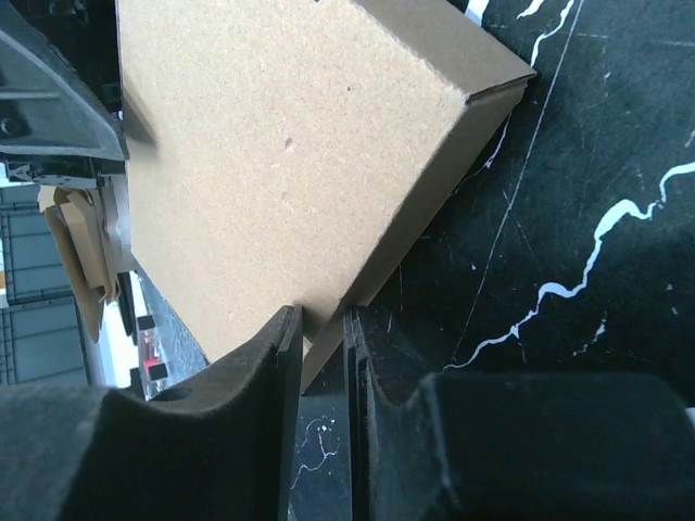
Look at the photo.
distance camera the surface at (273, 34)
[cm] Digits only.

10.9

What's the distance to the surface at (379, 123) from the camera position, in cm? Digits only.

9.1

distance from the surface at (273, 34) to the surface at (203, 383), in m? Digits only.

0.087

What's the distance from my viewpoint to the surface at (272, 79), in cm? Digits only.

11.5

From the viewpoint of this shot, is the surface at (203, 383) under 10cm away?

yes

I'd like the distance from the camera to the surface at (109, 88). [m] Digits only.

0.231

